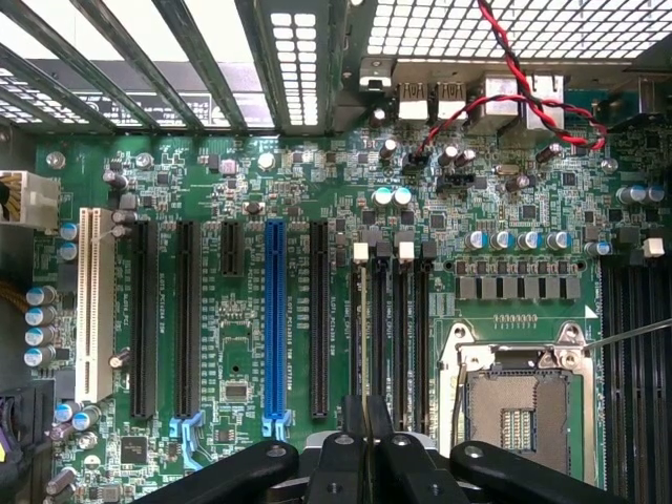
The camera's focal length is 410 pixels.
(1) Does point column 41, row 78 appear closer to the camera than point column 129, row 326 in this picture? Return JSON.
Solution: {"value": true}
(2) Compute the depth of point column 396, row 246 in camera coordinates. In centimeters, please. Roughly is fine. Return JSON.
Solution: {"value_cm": 20}
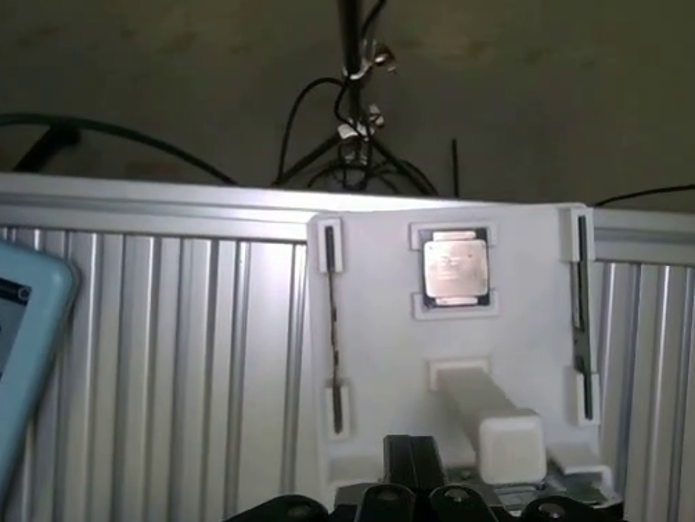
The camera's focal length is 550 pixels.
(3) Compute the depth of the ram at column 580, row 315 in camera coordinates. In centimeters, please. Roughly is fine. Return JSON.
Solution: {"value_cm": 35}
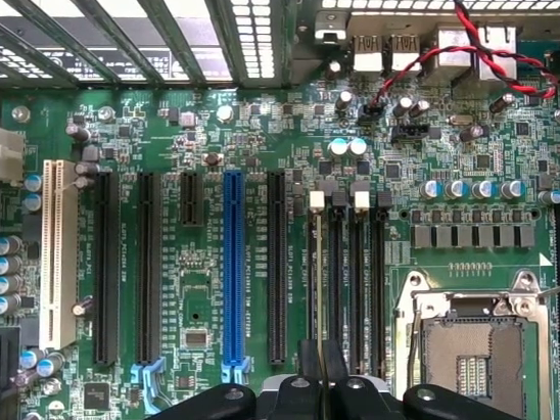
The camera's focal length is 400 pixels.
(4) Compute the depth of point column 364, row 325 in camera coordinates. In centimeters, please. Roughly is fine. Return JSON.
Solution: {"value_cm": 20}
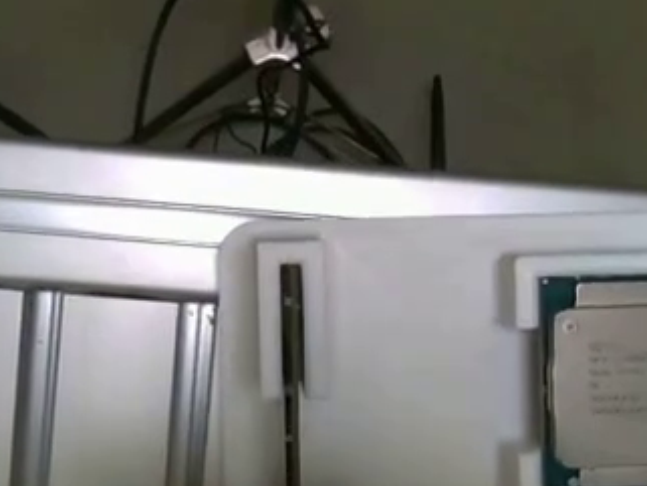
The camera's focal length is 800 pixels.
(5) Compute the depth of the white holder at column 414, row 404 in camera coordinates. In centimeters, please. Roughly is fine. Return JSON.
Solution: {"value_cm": 20}
